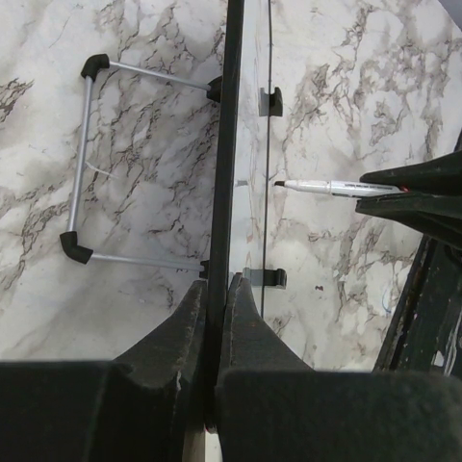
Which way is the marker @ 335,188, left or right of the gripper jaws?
Right.

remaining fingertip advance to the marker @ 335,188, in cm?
11.2 centimetres.

